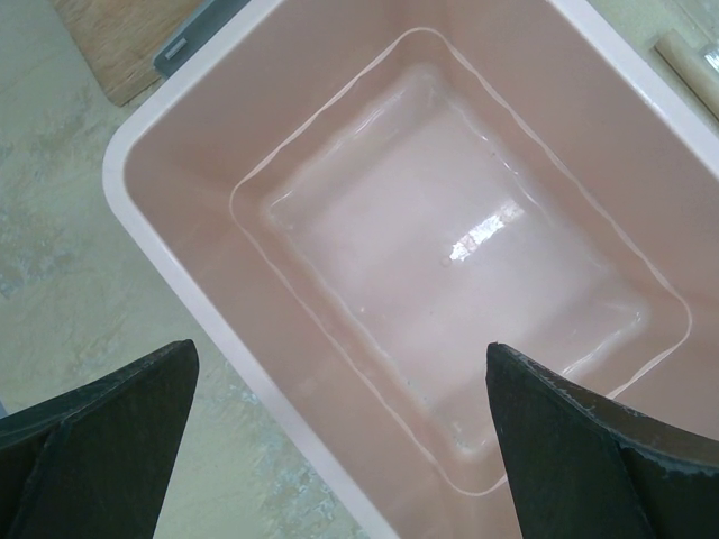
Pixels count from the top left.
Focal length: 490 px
The distance between the lens and the surface at <155, 25> is 14.4 inches.
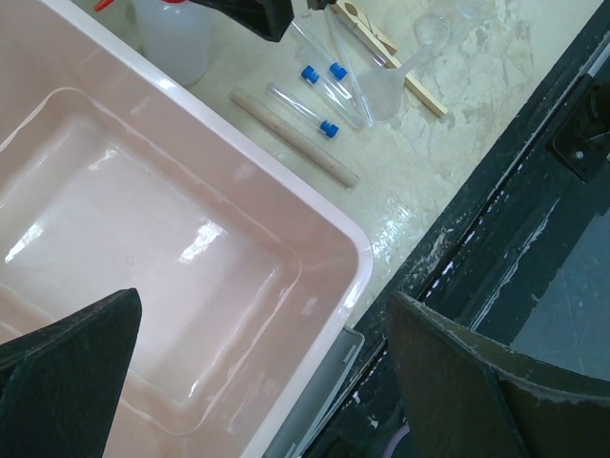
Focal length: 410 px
The distance between the lens and the surface at <33, 115> is 12.3 inches.
